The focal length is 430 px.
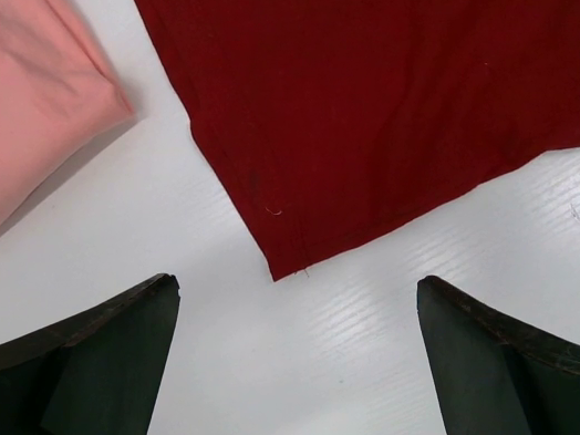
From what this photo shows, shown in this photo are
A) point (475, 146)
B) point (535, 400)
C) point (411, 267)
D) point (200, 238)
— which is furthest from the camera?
point (200, 238)

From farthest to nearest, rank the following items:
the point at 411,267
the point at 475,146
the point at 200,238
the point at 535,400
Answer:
the point at 200,238 → the point at 411,267 → the point at 475,146 → the point at 535,400

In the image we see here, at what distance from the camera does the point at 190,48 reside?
25.2cm

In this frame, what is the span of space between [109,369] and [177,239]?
7.09 inches

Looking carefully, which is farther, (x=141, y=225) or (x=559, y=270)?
(x=141, y=225)

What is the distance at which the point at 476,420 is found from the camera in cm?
9.4

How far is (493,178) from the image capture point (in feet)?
0.768

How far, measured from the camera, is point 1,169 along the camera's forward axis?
0.835 feet

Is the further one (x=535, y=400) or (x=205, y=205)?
(x=205, y=205)

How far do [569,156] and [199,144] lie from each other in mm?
207

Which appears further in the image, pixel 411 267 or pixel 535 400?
pixel 411 267

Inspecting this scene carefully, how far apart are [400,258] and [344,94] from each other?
0.099 m

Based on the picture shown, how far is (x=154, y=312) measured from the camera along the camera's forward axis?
5.09 inches

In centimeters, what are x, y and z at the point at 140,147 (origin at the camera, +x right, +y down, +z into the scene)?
(-9.2, -4.3, 27.3)

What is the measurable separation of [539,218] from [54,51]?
288mm

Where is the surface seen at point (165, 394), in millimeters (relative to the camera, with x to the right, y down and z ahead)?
(-86, 123, 300)

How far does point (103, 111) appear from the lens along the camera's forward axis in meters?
0.248

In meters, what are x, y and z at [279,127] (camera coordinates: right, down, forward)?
(-0.006, -0.051, 0.250)

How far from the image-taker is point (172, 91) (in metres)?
0.263

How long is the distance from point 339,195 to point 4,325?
25.8 cm

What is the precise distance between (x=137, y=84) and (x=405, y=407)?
259mm

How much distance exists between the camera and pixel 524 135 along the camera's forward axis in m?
0.225

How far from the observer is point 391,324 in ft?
0.851
